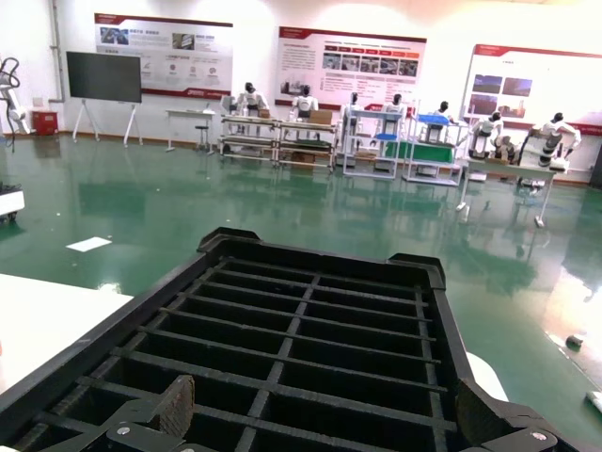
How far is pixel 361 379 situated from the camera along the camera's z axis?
32.5 centimetres

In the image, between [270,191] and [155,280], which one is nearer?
[155,280]

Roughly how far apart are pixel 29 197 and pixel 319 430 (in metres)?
4.23

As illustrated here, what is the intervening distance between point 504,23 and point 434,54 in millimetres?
1104

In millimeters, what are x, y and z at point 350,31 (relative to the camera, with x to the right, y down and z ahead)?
(772, -3207, 5970)

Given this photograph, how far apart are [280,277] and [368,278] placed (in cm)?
12.5

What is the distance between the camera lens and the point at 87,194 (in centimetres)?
381.1

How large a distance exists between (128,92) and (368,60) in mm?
4115

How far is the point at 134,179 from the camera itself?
457.5 centimetres

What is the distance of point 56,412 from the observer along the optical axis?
10.57 inches

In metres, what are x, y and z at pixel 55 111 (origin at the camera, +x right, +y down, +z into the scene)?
(-4.456, -2.099, 6.551)

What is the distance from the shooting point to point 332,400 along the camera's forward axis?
0.29m

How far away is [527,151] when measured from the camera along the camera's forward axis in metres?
4.26

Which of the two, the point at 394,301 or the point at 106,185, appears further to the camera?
the point at 106,185

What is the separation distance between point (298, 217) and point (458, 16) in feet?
14.86

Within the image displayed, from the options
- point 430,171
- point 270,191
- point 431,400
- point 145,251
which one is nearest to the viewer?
point 431,400

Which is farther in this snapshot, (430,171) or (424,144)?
(430,171)

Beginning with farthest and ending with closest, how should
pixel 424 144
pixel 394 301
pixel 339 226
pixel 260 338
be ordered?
1. pixel 424 144
2. pixel 339 226
3. pixel 394 301
4. pixel 260 338

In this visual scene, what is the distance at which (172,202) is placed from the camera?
3.78 meters

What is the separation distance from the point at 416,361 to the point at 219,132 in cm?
657.8

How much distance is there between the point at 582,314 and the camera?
91.38 inches

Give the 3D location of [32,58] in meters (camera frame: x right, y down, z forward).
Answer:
(-4.532, -2.839, 6.104)

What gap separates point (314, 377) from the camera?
0.33 metres
